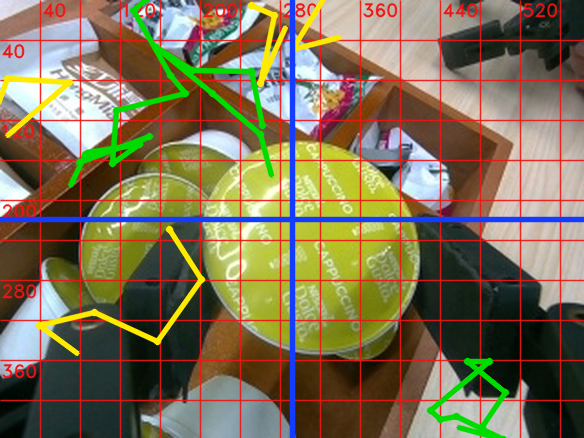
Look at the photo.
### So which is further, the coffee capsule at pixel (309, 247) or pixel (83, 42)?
Pixel (83, 42)

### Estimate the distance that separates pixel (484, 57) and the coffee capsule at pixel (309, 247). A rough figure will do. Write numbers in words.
Twenty-six centimetres

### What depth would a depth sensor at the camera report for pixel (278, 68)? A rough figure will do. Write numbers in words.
Nineteen centimetres

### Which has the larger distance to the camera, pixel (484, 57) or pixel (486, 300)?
Pixel (484, 57)

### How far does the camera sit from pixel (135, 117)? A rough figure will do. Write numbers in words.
Fourteen centimetres

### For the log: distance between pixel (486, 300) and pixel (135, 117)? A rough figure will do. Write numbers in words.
Thirteen centimetres

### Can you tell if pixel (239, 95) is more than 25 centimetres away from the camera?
Nope

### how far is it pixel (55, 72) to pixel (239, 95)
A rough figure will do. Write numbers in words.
Eight centimetres

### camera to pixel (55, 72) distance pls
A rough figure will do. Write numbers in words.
Sixteen centimetres

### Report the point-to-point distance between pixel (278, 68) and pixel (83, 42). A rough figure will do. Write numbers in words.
Nine centimetres

